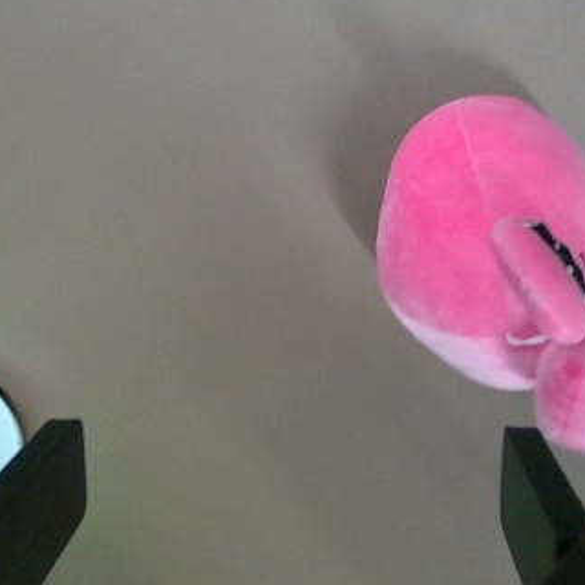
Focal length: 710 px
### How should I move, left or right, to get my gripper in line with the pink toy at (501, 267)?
My answer: right.

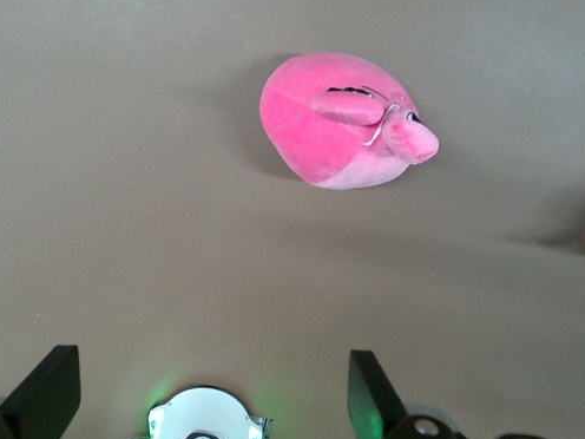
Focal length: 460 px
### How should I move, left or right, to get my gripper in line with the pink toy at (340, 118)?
My answer: right.

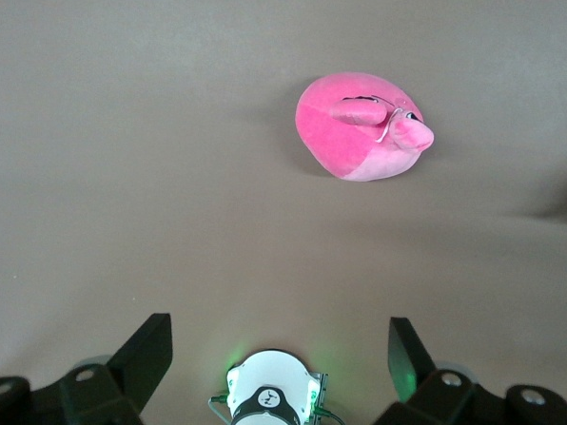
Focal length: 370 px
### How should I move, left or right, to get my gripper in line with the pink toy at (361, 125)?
My answer: right.

